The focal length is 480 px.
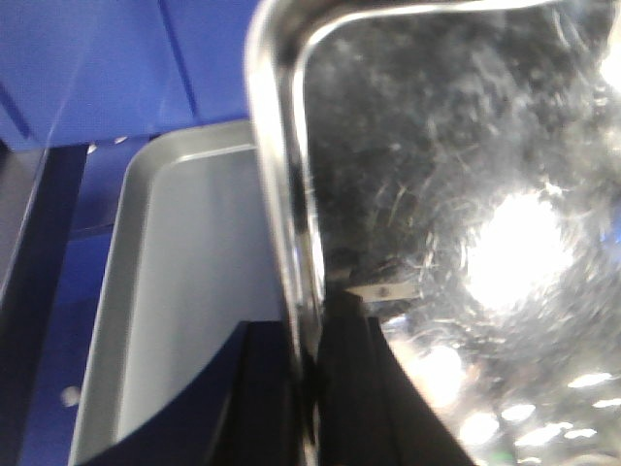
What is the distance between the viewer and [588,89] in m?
0.141

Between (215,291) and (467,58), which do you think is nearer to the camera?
(467,58)

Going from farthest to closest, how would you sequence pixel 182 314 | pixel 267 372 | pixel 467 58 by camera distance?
pixel 182 314 > pixel 467 58 > pixel 267 372

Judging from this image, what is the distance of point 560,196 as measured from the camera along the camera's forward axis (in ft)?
0.487

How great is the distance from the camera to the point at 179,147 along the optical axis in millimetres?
321

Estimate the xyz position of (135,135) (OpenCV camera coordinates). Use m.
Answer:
(-0.111, -0.052, 0.327)

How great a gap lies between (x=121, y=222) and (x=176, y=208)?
33 millimetres

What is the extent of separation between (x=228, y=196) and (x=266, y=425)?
231mm

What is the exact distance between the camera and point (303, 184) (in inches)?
5.20

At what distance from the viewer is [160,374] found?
9.11 inches

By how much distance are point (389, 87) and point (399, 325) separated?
0.070 m

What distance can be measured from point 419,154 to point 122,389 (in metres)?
0.178

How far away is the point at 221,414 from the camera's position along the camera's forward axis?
7.1 cm

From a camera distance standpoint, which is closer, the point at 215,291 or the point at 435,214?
the point at 435,214

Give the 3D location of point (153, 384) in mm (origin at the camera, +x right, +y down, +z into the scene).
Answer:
(-69, 82, 228)

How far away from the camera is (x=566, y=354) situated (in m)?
0.156

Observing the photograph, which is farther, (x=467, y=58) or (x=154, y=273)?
(x=154, y=273)

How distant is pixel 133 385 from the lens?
9.01 inches

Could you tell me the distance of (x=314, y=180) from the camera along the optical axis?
132 mm

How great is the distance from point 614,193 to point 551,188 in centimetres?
2.1

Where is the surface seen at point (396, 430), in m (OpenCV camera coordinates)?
(0.014, 0.031, 0.069)

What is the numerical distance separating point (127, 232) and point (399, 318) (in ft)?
0.607

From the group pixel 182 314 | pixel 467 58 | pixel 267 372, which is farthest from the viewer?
pixel 182 314
